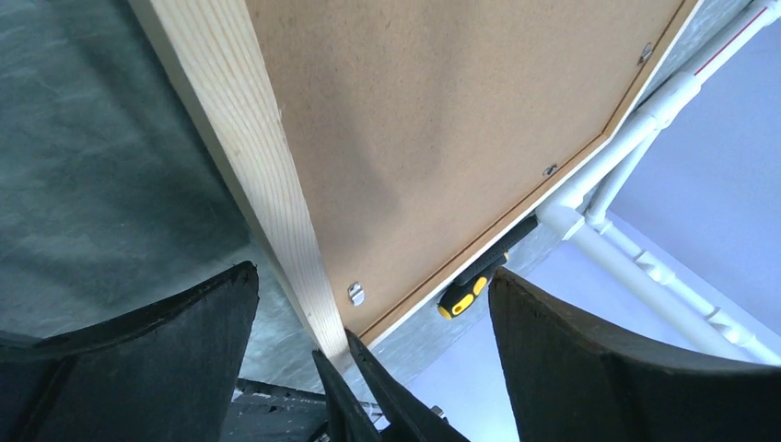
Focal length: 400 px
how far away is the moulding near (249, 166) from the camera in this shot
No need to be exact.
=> Approx. 110 mm
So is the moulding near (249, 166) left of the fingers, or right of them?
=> Left
